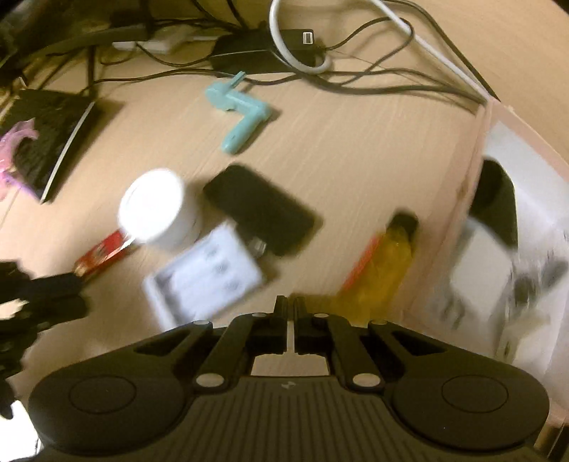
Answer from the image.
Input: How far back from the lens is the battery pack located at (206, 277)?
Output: 6.9 in
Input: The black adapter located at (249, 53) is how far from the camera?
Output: 8.8 in
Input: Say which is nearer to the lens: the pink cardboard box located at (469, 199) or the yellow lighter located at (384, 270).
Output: the pink cardboard box
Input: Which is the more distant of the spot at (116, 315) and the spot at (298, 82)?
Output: the spot at (298, 82)
